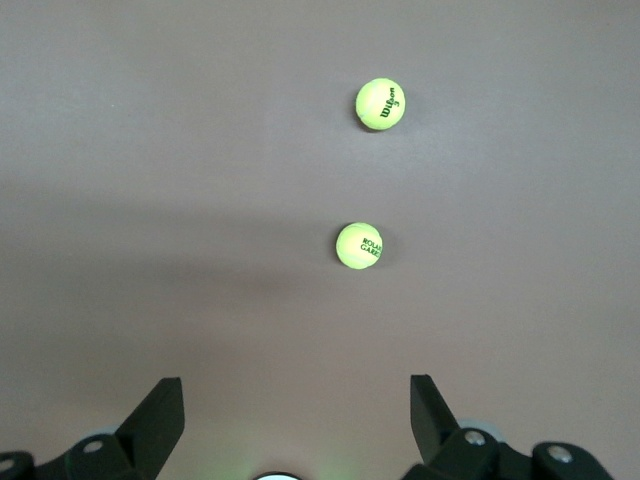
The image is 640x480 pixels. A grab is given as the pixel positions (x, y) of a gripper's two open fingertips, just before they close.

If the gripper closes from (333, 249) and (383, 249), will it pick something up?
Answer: Yes

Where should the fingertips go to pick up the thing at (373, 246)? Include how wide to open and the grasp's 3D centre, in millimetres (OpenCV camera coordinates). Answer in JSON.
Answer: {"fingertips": [[331, 254], [386, 235]], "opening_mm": 87, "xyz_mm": [54, 5, 580]}

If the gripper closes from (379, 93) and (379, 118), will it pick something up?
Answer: No

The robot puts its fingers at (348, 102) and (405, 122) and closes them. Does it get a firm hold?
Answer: Yes

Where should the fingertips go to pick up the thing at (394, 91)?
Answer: [[355, 85], [403, 125]]

